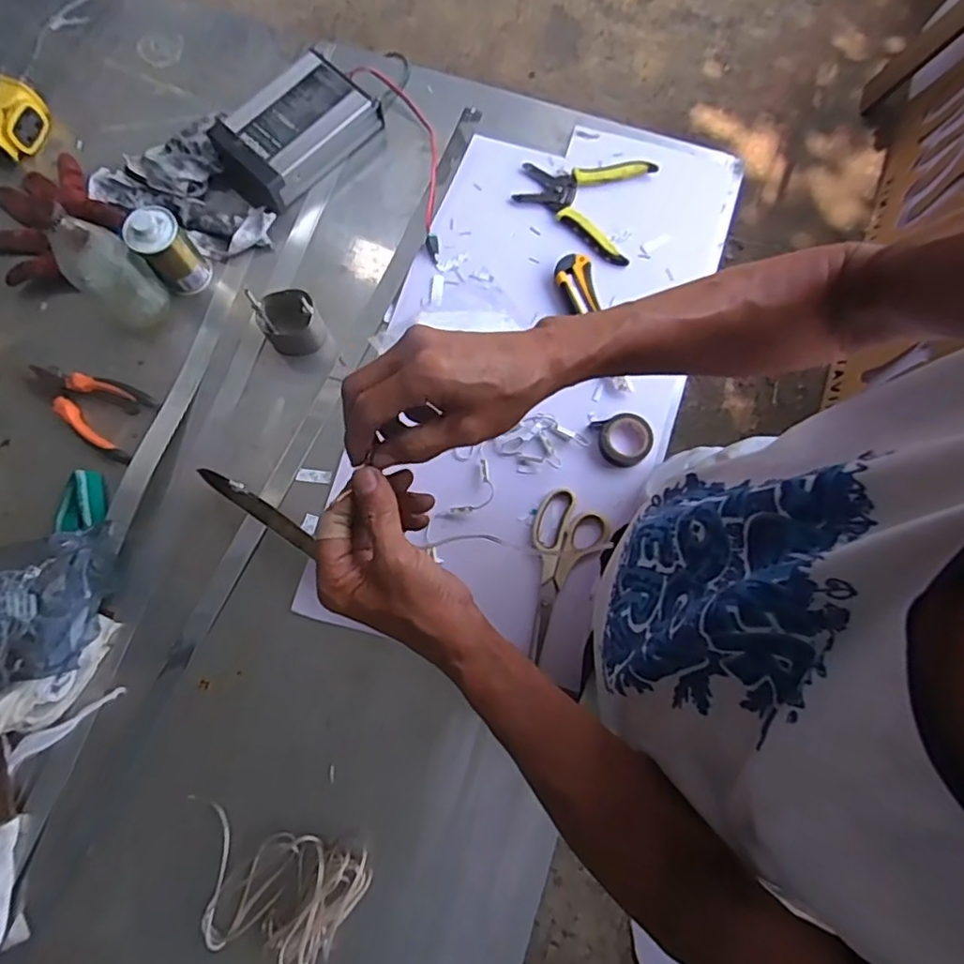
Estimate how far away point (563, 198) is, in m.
0.710
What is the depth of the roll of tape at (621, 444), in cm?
64.7
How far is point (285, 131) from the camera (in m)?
0.699
